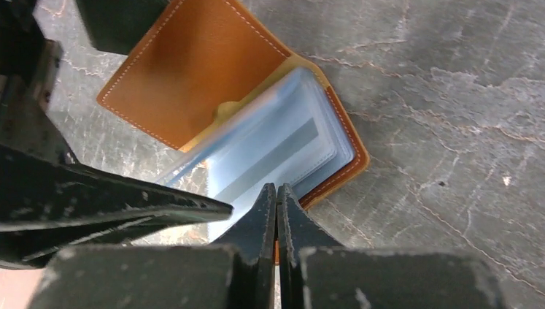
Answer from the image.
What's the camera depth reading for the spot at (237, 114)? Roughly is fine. 17 cm
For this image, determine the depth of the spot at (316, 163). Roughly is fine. 15 cm
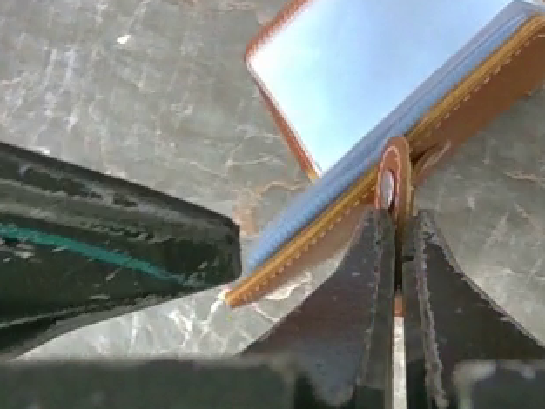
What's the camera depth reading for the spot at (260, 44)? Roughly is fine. 28 cm
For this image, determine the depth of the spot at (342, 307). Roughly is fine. 10 cm
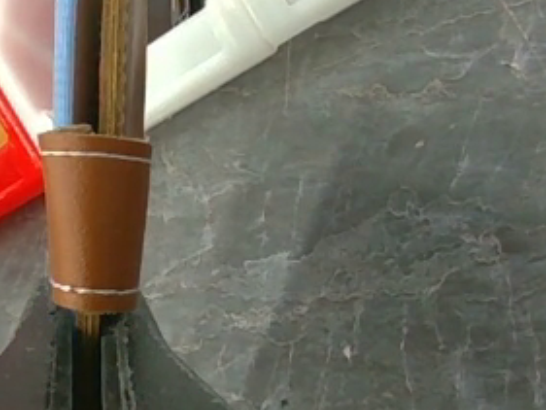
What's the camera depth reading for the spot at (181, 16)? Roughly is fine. 41 cm
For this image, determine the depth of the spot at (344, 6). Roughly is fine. 32 cm
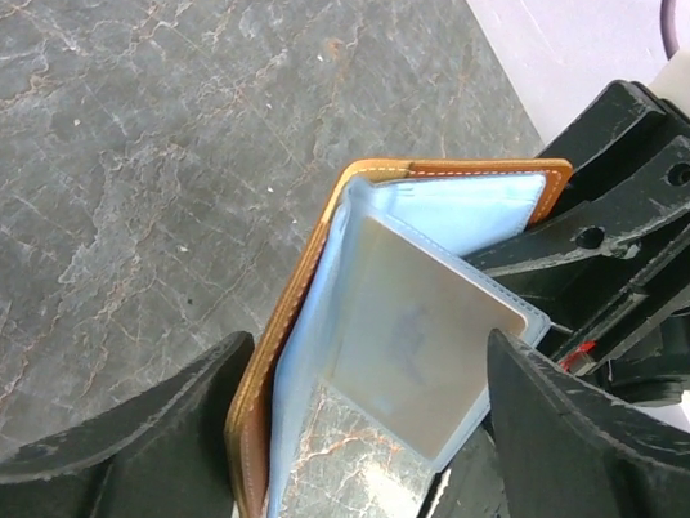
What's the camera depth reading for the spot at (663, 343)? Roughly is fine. 38 cm
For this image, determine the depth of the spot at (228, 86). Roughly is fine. 34 cm
